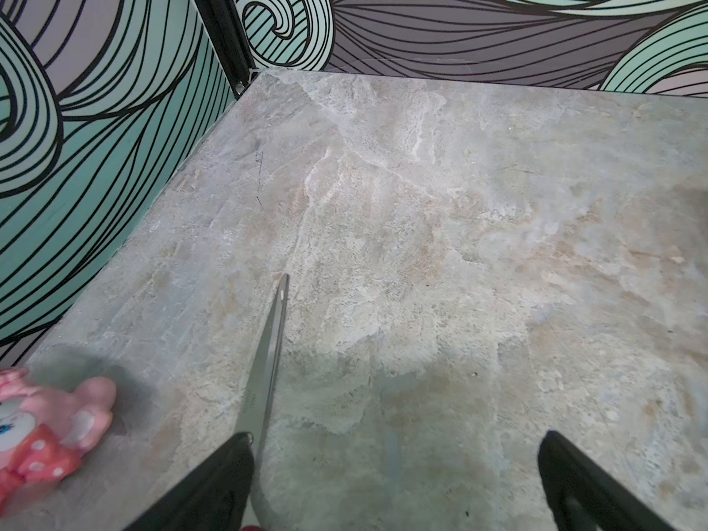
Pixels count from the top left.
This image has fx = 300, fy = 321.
distance, fingertips to the pink toy at (45, 436) (centimetres): 14
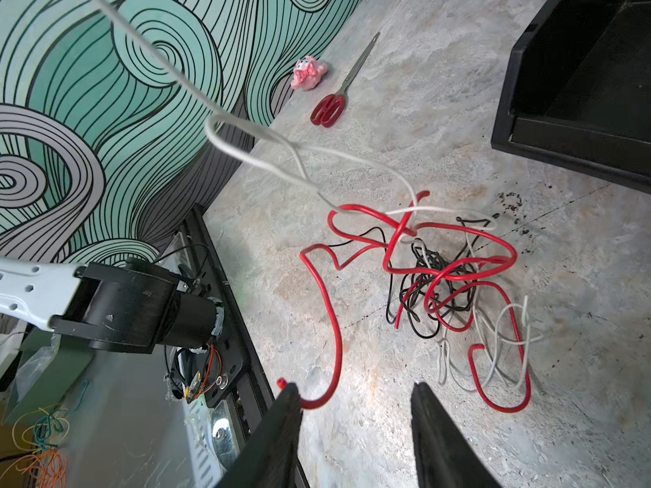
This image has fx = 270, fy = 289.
distance, fingertips to the black bin at (617, 99) (centimetres): 28
